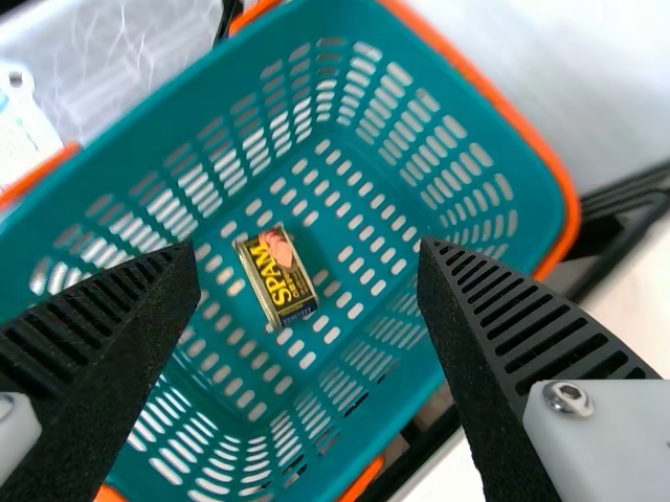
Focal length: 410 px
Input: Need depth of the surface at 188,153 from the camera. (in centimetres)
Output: Roughly 32.8 cm.
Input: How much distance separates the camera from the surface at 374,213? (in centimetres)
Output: The camera is 47.8 cm from the surface at 374,213.
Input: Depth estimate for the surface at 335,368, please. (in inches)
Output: 15.8 in, roughly.
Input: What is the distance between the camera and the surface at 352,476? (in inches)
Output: Its depth is about 9.2 in.
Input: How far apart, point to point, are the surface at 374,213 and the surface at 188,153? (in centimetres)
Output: It comes to 22.5 cm.
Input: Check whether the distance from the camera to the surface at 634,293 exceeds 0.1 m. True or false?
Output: True.
